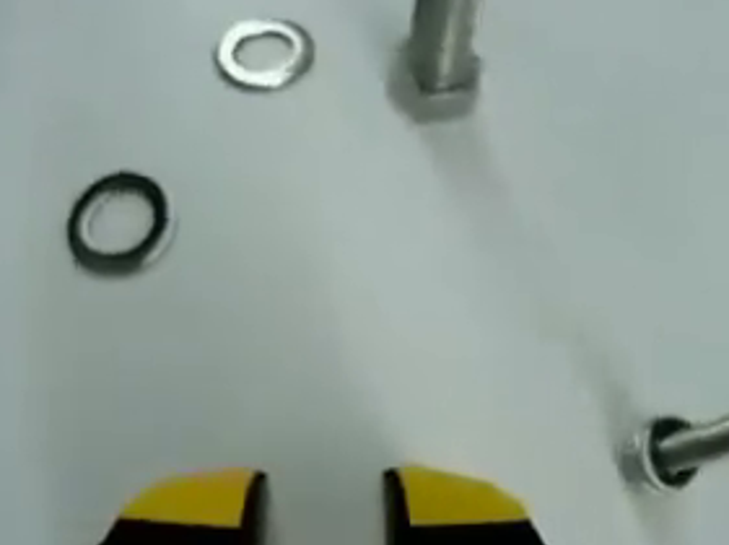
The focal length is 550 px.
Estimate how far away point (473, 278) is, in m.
0.150
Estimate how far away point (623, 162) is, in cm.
16.7
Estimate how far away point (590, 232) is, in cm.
15.5
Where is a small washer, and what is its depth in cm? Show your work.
Position in the image: (252, 29)
Edges: (216, 55), (312, 55)
Size in the image = 312 − 216 = 96 px
True size ≈ 3.6 cm
Depth = focal length × true size / size in the image = 550 × 3.6 / 96 = 20.6 cm
